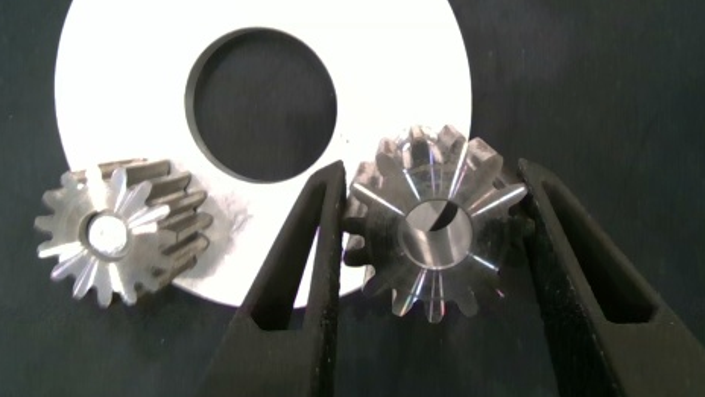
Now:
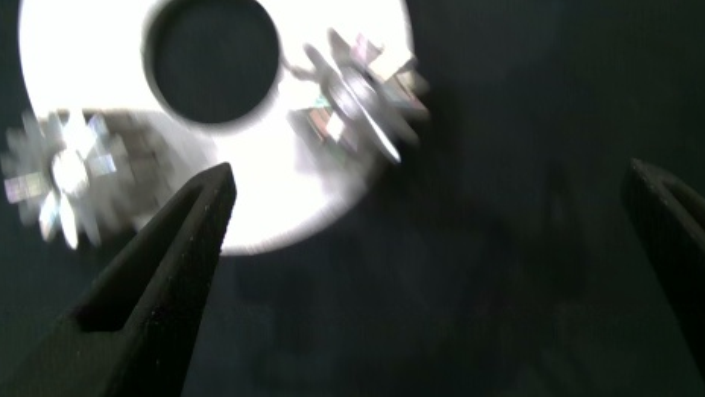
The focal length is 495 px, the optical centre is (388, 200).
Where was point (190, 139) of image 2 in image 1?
[236, 195]
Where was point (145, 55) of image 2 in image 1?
[188, 102]
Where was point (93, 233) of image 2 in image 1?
[129, 293]
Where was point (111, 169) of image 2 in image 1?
[152, 229]
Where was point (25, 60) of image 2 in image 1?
[59, 102]
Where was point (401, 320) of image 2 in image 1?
[448, 385]
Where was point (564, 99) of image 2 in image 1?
[633, 159]
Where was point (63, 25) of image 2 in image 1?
[101, 66]
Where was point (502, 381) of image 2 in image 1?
out of view
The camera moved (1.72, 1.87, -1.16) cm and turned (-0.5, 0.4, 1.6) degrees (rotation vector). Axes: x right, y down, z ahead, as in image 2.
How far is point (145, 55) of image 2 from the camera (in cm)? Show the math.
Match in image 1: (188, 102)
Lens distortion: small
Without the rotation = (188, 102) rotated by (0.5, -0.4, -1.6) degrees = (181, 103)
Disparity in y = 103 - 55 = 48 px
Pixels from centre = 103 - 200 = -97 px
Depth = (focal length * move down - pixels from centre * move ahead) / disparity = (495 * 1.87 - (-97) * (-1.16)) / 48 = (925.65 - 112.52) / 48 = 813.13 / 48 = 16.9 cm
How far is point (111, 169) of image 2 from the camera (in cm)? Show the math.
Match in image 1: (152, 229)
Lens distortion: small
Without the rotation = (152, 229) rotated by (0.5, -0.4, -1.6) degrees = (149, 231)
Disparity in y = 231 - 169 = 62 px
Pixels from centre = 231 - 200 = 31 px
Depth = (focal length * move down - pixels from centre * move ahead) / disparity = (495 * 1.87 - 31 * (-1.16)) / 62 = (925.65 - (-35.96)) / 62 = 961.61 / 62 = 15.5 cm
